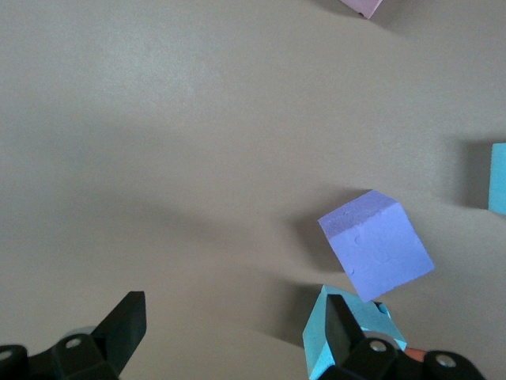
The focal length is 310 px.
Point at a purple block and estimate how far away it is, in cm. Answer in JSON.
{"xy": [375, 241], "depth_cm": 22.6}
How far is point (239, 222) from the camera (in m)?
0.292
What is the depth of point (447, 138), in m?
0.267
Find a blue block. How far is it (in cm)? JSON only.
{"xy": [371, 316], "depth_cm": 26.1}
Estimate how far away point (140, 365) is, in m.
0.323
